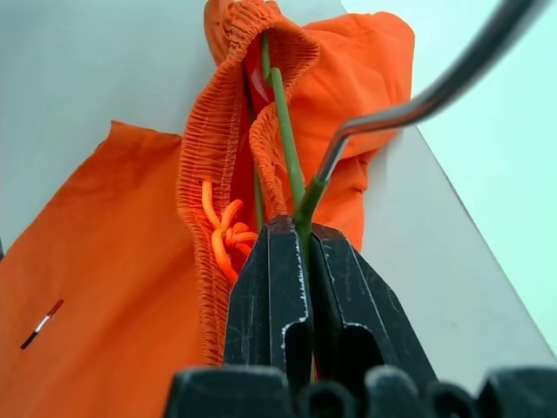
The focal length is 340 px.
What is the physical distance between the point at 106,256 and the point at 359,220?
0.190 m

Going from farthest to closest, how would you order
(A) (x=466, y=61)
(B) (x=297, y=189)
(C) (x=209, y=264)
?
(C) (x=209, y=264), (B) (x=297, y=189), (A) (x=466, y=61)

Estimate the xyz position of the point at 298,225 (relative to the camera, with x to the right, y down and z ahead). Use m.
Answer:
(0.006, 0.004, 0.085)

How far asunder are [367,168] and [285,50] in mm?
111

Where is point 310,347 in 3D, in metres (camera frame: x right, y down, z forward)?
(0.006, 0.025, 0.061)

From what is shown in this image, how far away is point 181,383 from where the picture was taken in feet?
0.158

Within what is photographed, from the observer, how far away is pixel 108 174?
280 millimetres

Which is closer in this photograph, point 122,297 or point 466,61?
point 466,61

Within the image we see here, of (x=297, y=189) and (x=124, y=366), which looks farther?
(x=124, y=366)

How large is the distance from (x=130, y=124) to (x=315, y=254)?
28.1 centimetres

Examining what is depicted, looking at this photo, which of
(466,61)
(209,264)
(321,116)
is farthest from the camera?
(321,116)

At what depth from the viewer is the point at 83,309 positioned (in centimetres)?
24.8

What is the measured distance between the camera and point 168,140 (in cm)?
28.0

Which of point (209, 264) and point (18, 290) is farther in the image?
point (18, 290)

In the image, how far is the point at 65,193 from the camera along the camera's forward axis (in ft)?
0.908

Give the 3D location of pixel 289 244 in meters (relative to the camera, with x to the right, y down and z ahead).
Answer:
(0.003, 0.008, 0.073)

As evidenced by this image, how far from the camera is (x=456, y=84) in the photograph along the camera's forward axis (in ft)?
0.208

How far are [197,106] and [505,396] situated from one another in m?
0.143

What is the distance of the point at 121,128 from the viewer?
0.924ft

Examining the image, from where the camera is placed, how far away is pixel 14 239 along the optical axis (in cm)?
26.7

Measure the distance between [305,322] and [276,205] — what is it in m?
0.070

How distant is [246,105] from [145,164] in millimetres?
158

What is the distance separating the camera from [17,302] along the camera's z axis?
25.1 cm
